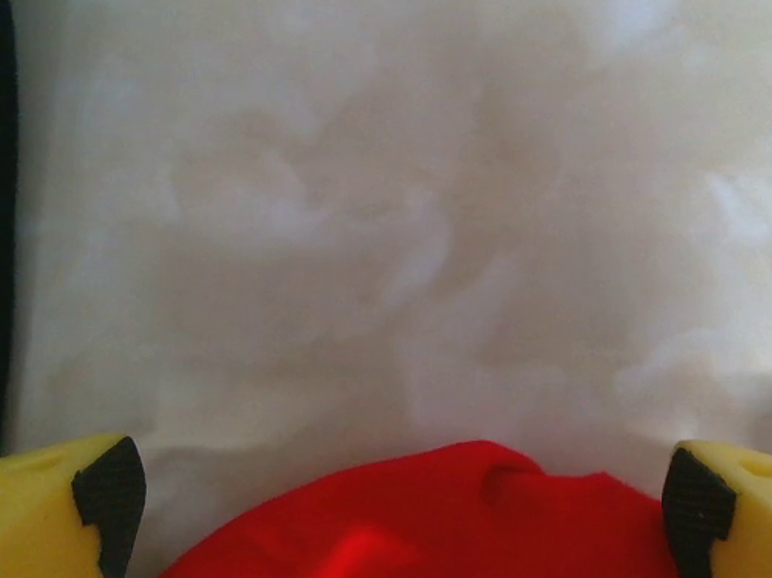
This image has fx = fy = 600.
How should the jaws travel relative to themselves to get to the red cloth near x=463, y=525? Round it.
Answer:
0.01 m right, 0.01 m down, 0.00 m back.
